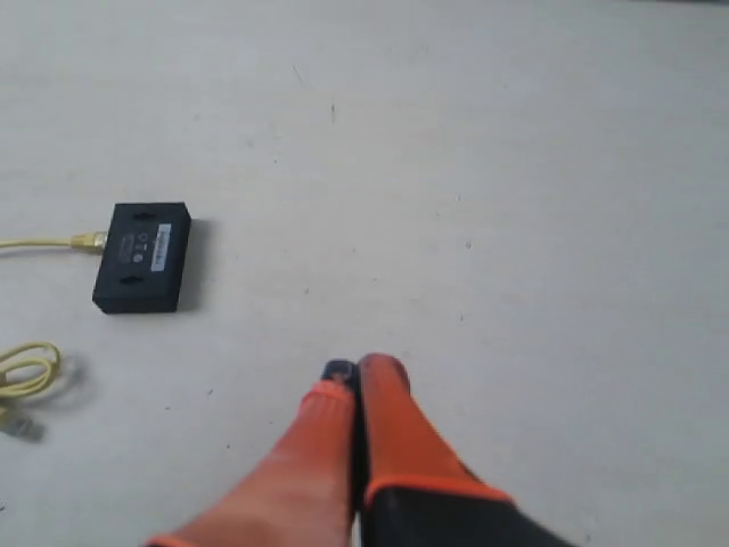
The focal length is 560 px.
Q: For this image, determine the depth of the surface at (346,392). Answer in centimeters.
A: Its depth is about 9.8 cm.
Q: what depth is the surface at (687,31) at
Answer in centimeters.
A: About 56.4 cm.
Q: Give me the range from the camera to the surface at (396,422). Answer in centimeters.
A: It's about 8.8 cm away.
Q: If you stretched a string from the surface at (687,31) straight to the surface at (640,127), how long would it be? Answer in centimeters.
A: Somewhere around 14.8 cm.
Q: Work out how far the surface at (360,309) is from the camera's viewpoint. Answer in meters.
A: That's 0.412 m.
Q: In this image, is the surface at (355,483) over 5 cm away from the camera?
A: Yep
